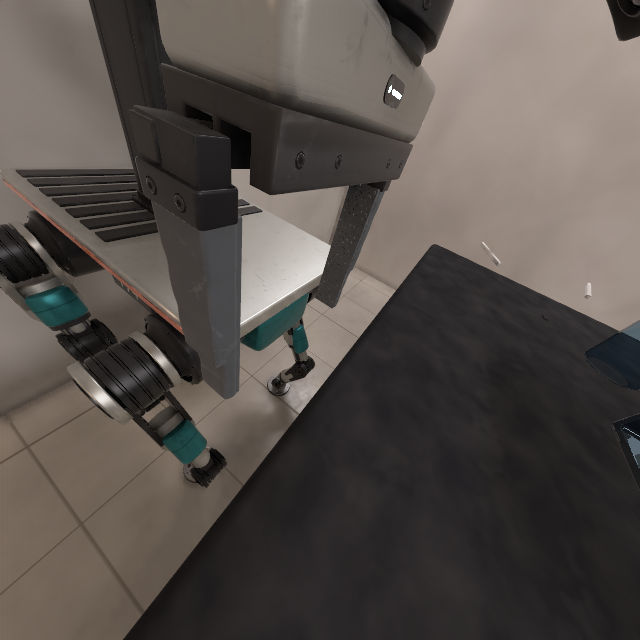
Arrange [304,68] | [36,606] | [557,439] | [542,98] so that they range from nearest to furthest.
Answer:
[304,68] → [557,439] → [36,606] → [542,98]

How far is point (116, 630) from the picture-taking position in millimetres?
497

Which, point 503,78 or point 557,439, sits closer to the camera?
point 557,439

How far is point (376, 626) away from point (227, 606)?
75 mm

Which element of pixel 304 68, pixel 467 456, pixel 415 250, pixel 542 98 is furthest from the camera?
pixel 415 250

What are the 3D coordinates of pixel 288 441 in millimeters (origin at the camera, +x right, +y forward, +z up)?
(-23, 164, -89)

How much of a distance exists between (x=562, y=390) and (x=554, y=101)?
152.9 centimetres

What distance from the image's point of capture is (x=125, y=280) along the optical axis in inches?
11.50

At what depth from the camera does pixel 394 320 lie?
0.300m

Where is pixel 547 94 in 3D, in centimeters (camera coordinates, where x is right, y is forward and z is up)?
(104.4, 103.2, 103.5)

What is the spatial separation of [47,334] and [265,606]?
3.254 ft

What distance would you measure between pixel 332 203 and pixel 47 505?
1.926 metres

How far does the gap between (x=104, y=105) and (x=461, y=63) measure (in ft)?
5.111

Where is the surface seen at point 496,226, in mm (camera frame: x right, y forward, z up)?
(1056, 1346, 560)

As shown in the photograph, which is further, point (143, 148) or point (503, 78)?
point (503, 78)

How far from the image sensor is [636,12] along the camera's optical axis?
0.208 ft

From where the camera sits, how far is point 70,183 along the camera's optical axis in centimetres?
40.7

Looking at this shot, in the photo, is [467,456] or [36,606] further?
[36,606]

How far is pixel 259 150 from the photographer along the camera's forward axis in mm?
61

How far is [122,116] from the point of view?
0.336 meters

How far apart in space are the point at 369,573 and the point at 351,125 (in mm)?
217

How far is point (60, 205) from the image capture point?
35.4 cm

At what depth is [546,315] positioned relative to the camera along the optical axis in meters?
0.436
